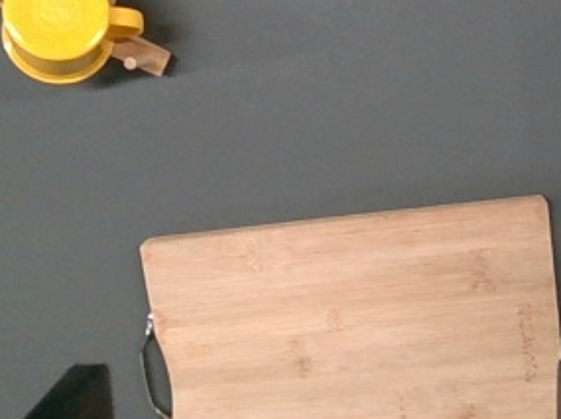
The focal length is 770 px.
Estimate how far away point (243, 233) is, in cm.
61.8
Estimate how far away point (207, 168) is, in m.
0.62
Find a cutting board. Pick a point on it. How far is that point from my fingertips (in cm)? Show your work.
Where the fingertips would meet: pixel (338, 410), depth ≈ 16.4 cm
Cutting board: pixel (351, 355), depth ≈ 62.9 cm
Ahead = object depth - fingertip depth = 62.9 - 16.4 = 46.5 cm
Right of the fingertips ≈ -1.8 cm
Down from the fingertips ≈ 13.0 cm
Total distance = sqrt(ahead^2 + right^2 + down^2) = sqrt(46.5^2 + (-1.8)^2 + 13.0^2) = 48.3 cm
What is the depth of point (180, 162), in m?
0.62
